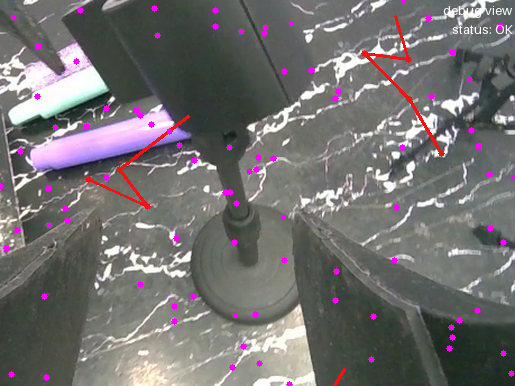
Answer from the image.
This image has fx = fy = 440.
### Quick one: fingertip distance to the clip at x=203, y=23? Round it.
Approximately 7 cm

